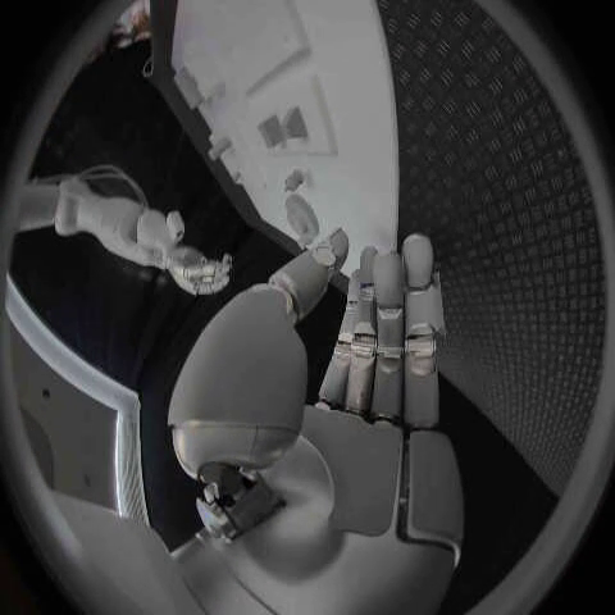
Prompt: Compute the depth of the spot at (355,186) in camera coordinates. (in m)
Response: 0.132 m

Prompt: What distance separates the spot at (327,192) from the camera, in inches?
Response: 6.5 in

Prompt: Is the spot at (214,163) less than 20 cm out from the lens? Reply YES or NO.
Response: NO

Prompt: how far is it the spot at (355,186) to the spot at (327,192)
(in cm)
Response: 4.1 cm

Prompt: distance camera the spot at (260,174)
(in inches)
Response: 9.6 in

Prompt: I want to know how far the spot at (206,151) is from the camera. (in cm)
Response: 45.8 cm

